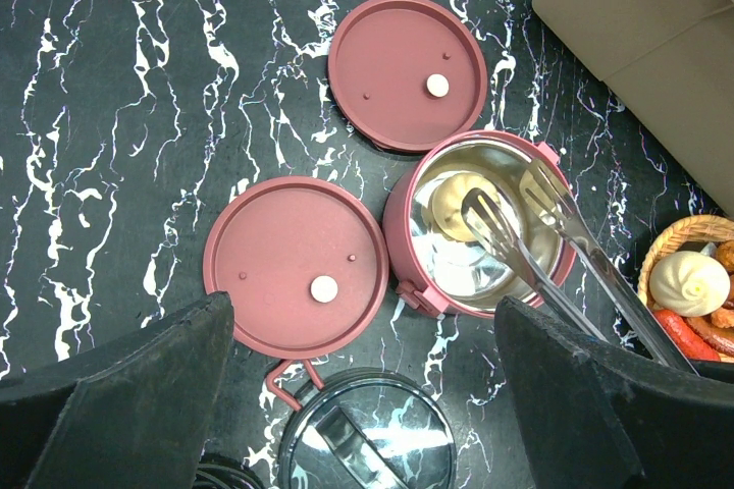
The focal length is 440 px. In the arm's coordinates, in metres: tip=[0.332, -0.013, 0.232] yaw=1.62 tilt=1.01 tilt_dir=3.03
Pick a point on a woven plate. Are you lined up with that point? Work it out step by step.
Woven plate: at (699, 228)
Spot straight below the gripper: (299, 300)
Gap right in the picture ≈ 0.393 m
Gap up in the picture ≈ 0.071 m
Picture right, in the arm's axes = (cos(yaw), sin(yaw)) = (cos(1.62), sin(1.62)) = (-0.049, 0.999)
Picture up, in the arm's axes = (-sin(yaw), cos(yaw)) = (-0.999, -0.049)
Move = gap right · picture right + gap up · picture up = 0.393 · (-0.049, 0.999) + 0.071 · (-0.999, -0.049) = (-0.090, 0.389) m
New position = tip + move = (0.332, -0.013) + (-0.090, 0.389) = (0.242, 0.376) m
Distance to move = √((-0.090)² + 0.389²) = 0.399 m
Lined up (within 0.02 m)? 0.399 ≥ 0.02, so no
